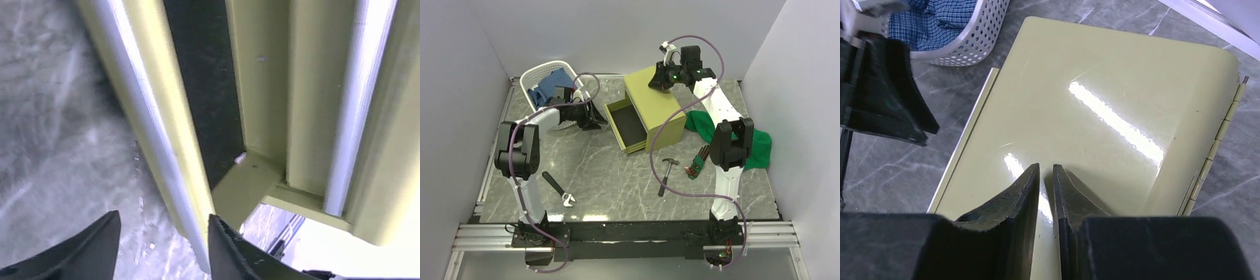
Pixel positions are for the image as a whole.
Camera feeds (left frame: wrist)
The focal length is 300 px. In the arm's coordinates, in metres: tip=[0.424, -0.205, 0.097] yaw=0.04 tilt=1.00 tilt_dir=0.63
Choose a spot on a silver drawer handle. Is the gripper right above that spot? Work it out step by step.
Silver drawer handle: pixel (147, 129)
Spot straight below the gripper: (71, 182)
Error right in the picture ≈ 0.020 m
Error up in the picture ≈ 0.037 m
Picture right, in the arm's axes = (cos(yaw), sin(yaw)) = (cos(0.04), sin(0.04)) = (0.999, 0.040)
Picture up, in the arm's axes = (-sin(yaw), cos(yaw)) = (-0.040, 0.999)
Move = error right × picture right + error up × picture up = 0.020 × (0.999, 0.040) + 0.037 × (-0.040, 0.999) = (0.019, 0.038) m
Target = tip + move = (0.424, -0.205) + (0.019, 0.038) = (0.443, -0.167) m
Length of the move = √(0.019² + 0.038²) = 0.042 m
Lined up (within 0.02 m)? 0.042 ≥ 0.02, so no
